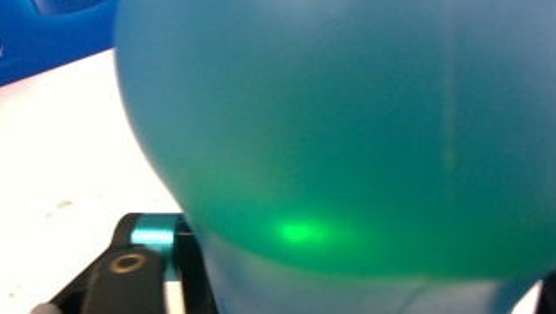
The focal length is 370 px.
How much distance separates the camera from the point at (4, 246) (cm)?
21.7
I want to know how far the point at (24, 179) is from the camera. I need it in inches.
10.2
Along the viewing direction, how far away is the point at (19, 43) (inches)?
14.0
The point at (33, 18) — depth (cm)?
35.2
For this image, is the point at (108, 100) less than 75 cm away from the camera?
yep
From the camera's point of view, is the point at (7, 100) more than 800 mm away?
nope
